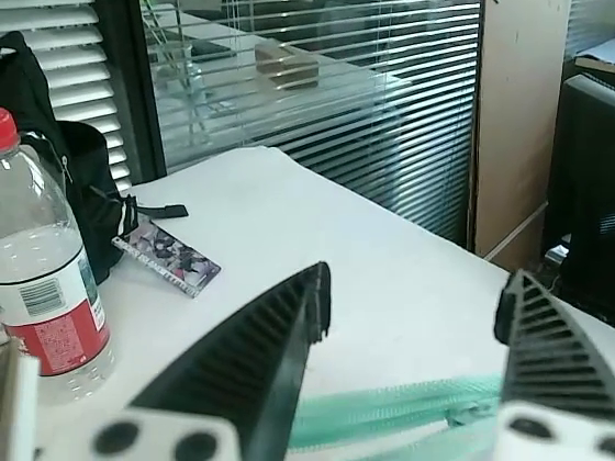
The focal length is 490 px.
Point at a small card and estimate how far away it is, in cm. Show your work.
Position in the image: (170, 253)
Edge pixels: (132, 230), (207, 284)
Apparent span = sqrt((207 - 132)**2 + (284 - 230)**2) = 92 px
Actual span ~ 9.0 cm
Distance = focal length * actual span / apparent span = 490 * 9.0 / 92 = 47.9 cm
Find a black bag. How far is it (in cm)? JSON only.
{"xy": [66, 177], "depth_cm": 40.1}
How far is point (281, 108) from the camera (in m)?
0.821
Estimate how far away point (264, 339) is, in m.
0.100
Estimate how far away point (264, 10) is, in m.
0.735
